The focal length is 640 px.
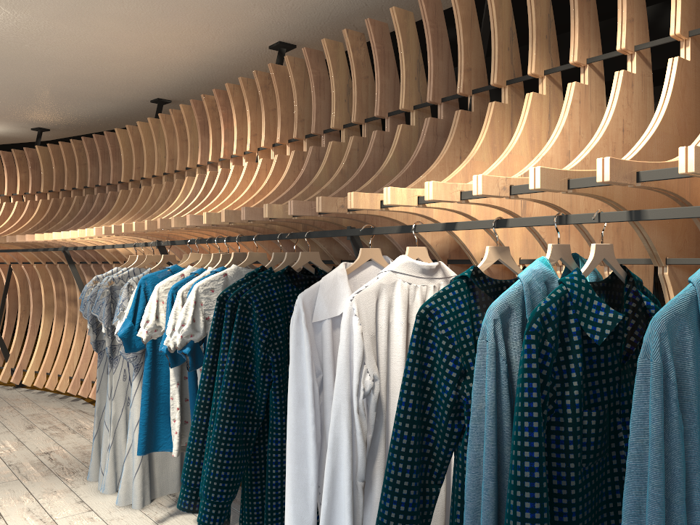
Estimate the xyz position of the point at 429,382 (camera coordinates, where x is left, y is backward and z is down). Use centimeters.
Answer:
(-21, -170, 32)

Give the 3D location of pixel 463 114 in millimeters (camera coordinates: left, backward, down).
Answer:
(-486, -2749, -634)

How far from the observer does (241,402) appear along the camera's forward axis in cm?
241

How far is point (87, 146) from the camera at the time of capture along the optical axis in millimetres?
6154

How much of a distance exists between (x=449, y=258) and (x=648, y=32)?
1.11 metres

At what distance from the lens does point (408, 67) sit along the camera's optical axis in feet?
10.0

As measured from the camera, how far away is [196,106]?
4.74 metres

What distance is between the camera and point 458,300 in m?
1.72

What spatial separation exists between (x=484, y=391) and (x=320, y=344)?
78 cm

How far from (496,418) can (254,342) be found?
3.86ft

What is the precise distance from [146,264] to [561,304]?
2.87 m

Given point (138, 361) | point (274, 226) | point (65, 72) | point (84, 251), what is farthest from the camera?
point (84, 251)

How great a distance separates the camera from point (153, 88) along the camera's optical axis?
544cm

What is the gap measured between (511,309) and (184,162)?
4040 mm

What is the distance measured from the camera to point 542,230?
219 cm

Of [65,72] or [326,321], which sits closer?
[326,321]

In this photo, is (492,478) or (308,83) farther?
(308,83)

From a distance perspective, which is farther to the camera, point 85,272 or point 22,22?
point 85,272

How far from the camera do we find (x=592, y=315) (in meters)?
1.49

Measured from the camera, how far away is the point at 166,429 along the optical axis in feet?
10.6

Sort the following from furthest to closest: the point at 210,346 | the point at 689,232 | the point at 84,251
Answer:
the point at 84,251
the point at 210,346
the point at 689,232

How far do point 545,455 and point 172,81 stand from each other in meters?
4.61

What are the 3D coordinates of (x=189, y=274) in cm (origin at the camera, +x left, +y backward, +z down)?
(79, -319, 6)
